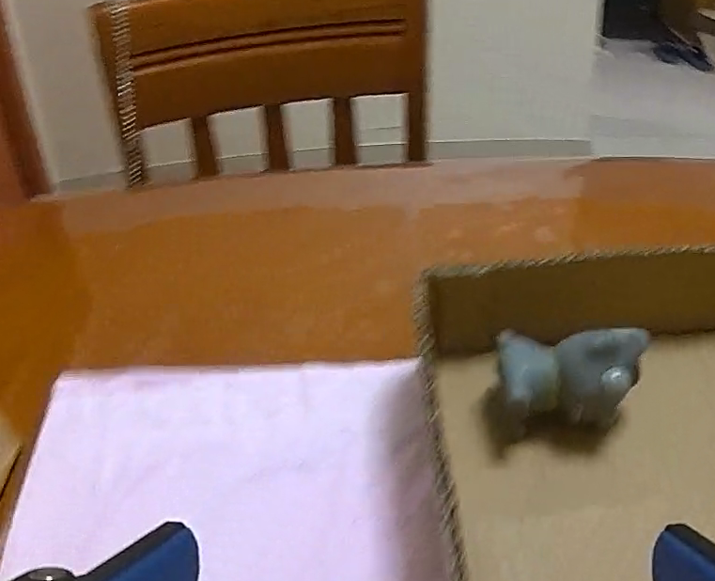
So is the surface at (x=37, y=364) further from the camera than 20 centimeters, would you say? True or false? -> true
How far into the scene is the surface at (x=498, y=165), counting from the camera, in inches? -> About 23.3 inches from the camera.
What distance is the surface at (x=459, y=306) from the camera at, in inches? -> Estimated at 14.5 inches.
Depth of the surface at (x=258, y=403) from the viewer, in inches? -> The surface at (x=258, y=403) sits about 15.1 inches away.
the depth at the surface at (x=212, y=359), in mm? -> Its depth is about 419 millimeters.
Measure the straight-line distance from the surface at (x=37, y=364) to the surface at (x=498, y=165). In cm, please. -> The distance is about 40.1 centimeters.
